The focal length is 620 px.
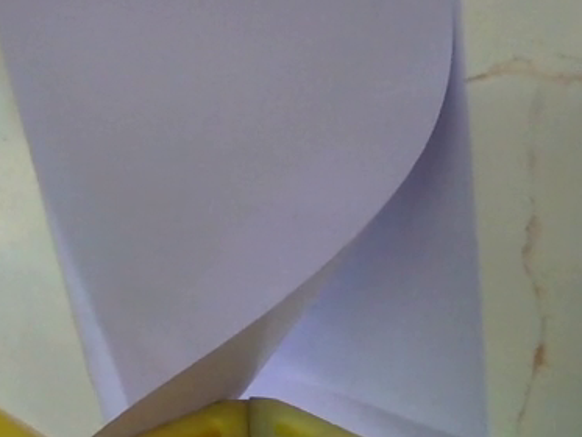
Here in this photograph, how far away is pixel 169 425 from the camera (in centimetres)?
8.1

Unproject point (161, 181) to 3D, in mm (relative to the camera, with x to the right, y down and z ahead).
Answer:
(-24, -7, 111)

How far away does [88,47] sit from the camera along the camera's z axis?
0.363ft

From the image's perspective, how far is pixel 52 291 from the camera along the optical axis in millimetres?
152

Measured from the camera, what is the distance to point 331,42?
0.263ft

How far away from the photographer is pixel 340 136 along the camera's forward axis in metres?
0.084

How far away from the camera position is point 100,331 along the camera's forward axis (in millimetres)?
143

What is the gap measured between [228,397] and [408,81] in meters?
0.054

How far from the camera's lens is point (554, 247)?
7.2 cm

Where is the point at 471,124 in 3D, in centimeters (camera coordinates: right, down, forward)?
(2.1, -1.1, 7.3)

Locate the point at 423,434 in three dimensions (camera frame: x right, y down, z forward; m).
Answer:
(0.020, 0.032, 0.093)

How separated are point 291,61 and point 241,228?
0.030 meters

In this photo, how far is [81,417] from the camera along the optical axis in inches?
6.56

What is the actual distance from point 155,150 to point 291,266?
3.3cm

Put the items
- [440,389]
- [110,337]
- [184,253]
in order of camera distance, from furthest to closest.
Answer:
[110,337]
[184,253]
[440,389]

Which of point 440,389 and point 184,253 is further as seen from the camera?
point 184,253

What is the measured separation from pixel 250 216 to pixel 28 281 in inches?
3.47

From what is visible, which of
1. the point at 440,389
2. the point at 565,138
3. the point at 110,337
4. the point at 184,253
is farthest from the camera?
the point at 110,337

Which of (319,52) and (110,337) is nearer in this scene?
(319,52)

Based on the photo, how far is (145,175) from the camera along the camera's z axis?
113 mm

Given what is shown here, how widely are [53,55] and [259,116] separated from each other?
0.053 m

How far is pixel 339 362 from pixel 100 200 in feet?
0.196

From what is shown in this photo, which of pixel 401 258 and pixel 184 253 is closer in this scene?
pixel 401 258
